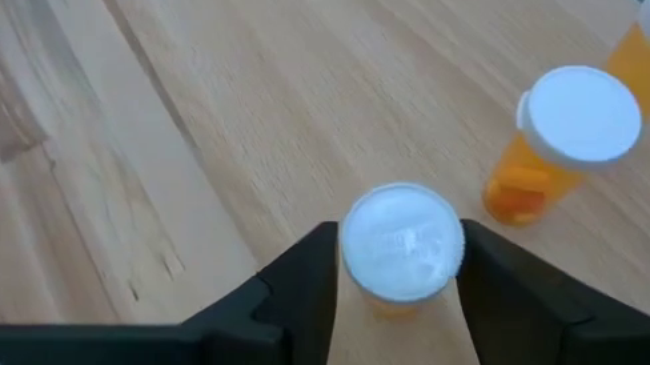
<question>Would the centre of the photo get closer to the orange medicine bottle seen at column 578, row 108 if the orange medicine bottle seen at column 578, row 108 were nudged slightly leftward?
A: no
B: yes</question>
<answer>B</answer>
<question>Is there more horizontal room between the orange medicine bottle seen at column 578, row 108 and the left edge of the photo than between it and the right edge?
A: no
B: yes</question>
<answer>B</answer>
